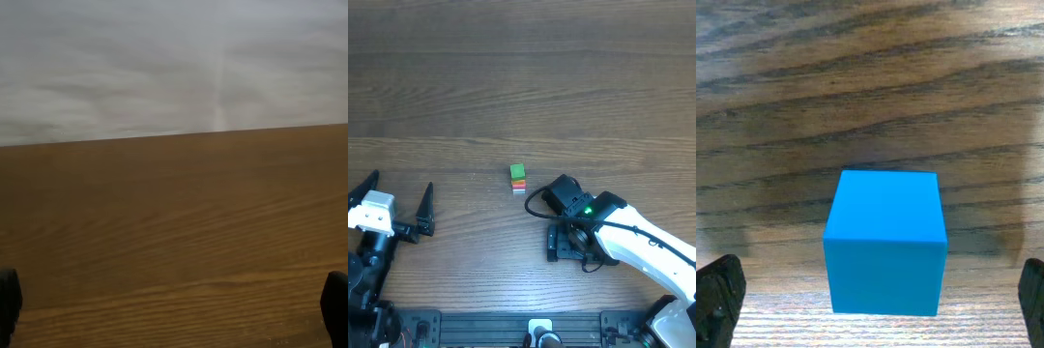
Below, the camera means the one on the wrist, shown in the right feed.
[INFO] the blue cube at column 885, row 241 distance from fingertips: 3.8cm.
